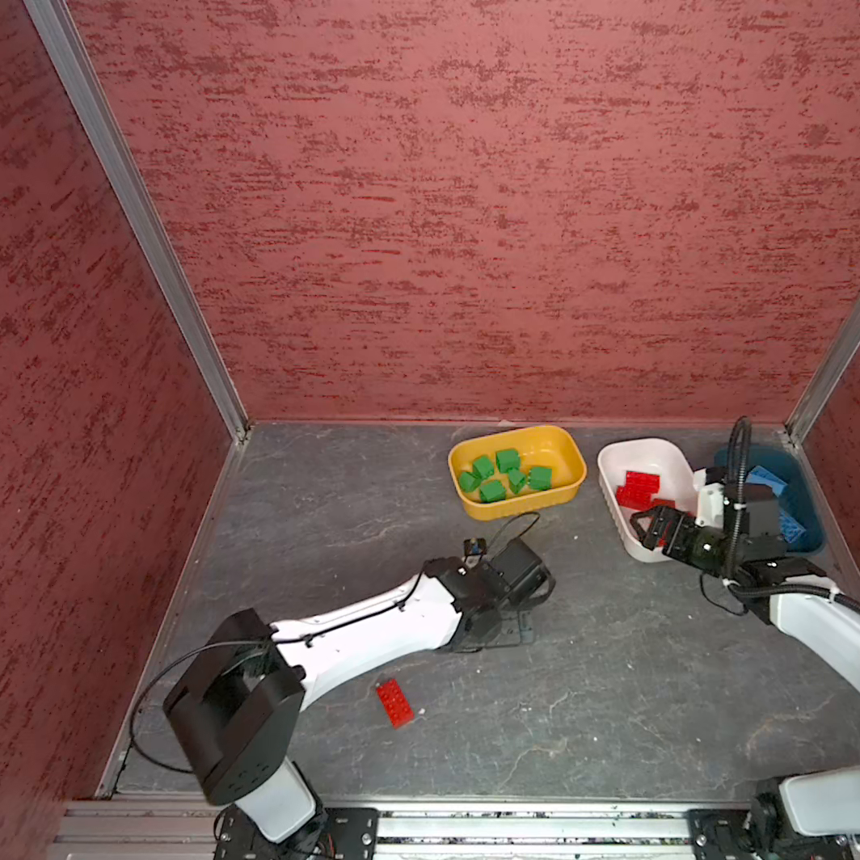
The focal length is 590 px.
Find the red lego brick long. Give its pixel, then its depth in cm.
(398, 710), 85.3 cm
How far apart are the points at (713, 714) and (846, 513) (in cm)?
51.5
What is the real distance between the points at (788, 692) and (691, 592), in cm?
20.3
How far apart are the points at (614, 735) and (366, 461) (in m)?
0.687
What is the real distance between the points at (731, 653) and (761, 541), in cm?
31.1
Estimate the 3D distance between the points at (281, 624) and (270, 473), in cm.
74.3
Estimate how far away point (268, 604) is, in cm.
98.4
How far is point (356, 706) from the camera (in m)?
0.876
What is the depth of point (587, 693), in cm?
88.9
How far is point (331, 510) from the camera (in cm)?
110.6
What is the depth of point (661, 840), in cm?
77.3
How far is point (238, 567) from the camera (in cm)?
103.0
